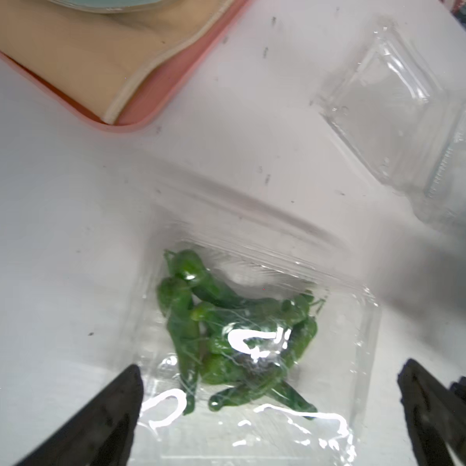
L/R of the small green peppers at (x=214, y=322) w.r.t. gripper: left
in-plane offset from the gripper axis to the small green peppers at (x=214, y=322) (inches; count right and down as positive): [-1.4, 1.8]
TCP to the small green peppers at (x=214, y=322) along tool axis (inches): 2.7
